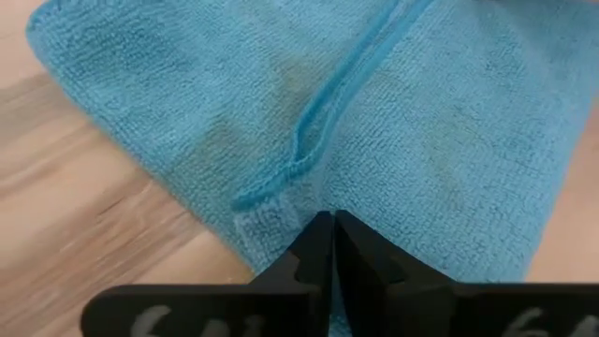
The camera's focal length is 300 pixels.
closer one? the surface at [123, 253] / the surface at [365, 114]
surface at [123, 253]
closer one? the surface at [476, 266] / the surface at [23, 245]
surface at [23, 245]
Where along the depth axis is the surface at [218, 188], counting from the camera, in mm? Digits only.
105
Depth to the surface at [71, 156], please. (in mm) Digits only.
102
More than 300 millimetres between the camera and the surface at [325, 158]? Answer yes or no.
No.
